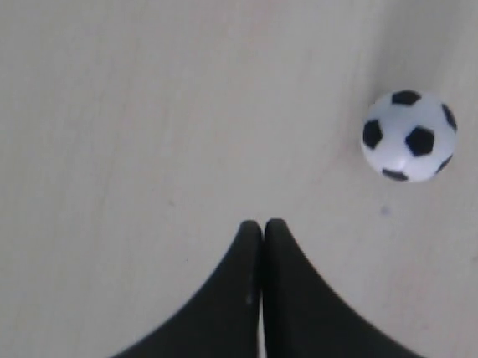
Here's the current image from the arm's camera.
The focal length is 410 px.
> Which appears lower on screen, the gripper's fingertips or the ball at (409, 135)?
In the frame, the gripper's fingertips appear lower than the ball at (409, 135).
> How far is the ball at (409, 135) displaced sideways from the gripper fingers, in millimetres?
Estimate: 51 mm right.
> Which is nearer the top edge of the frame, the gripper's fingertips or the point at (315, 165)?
The point at (315, 165) is nearer the top of the frame than the gripper's fingertips.
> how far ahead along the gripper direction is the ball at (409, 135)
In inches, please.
About 1.4 in, forward only.
